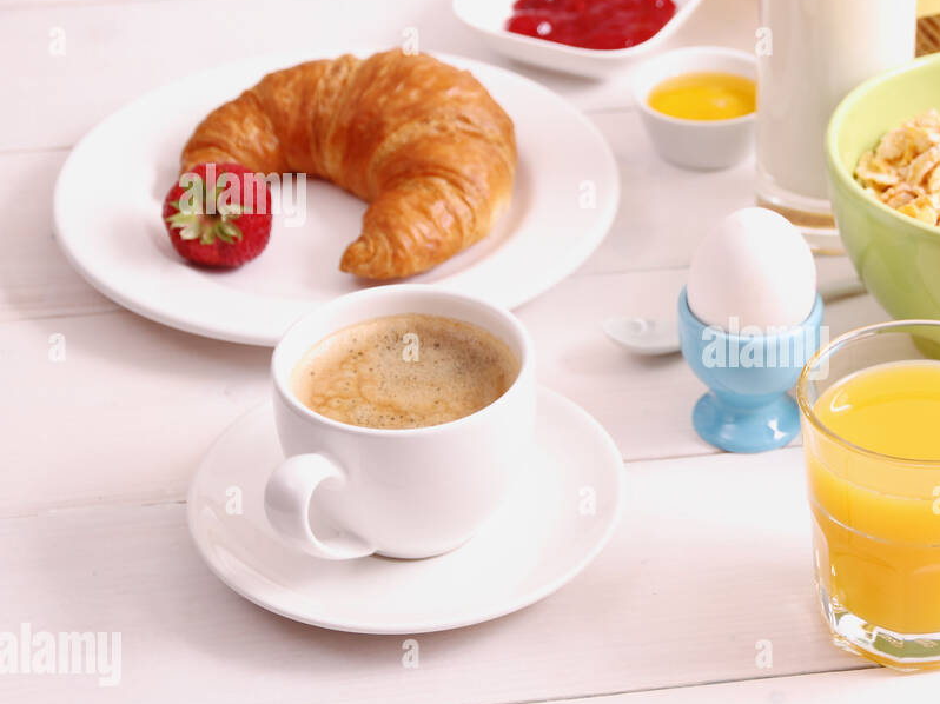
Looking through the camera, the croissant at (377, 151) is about 88cm away.
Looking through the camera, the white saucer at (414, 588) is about 71cm away.
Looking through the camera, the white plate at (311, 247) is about 87cm away.
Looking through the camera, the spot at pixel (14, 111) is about 95cm away.
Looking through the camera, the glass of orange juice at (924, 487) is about 67cm away.
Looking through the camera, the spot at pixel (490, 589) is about 71cm away.
